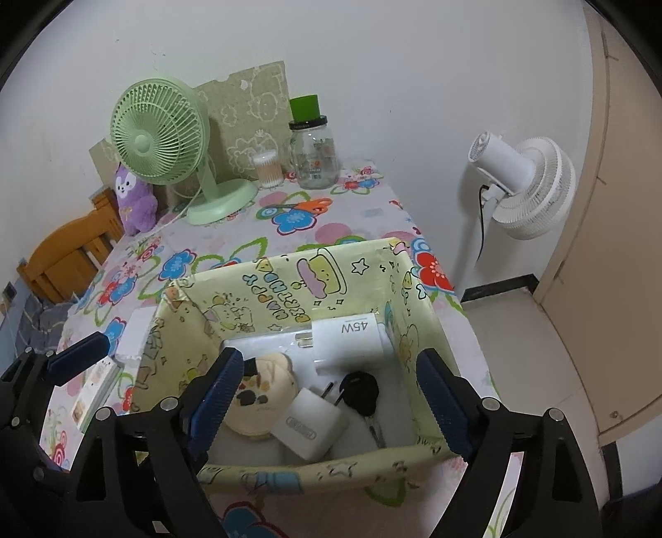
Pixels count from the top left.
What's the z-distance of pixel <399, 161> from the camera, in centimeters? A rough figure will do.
59
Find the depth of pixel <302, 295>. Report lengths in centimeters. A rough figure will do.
21
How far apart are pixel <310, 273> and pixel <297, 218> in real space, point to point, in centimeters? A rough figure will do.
24
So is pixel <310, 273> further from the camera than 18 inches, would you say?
nope
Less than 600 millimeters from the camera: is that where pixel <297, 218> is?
yep
